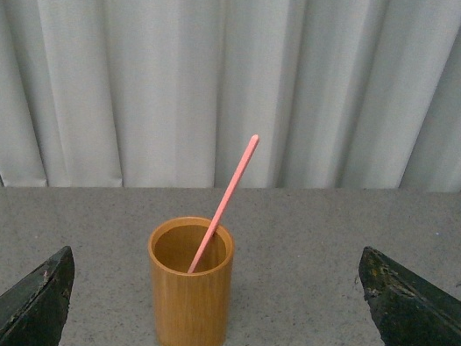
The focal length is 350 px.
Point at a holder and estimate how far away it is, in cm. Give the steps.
Pixel: (191, 313)
Edges: (152, 289), (230, 289)
Span in pixels = 230 - 152 = 78 px
Physical span ≈ 7.2 cm
Distance = focal length · physical span / span in pixels = 350 · 7.2 / 78 = 32.3 cm
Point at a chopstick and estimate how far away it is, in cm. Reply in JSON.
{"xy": [229, 191], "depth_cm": 33.4}
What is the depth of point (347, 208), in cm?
58.5
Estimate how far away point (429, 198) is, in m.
0.61
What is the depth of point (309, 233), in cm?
53.2
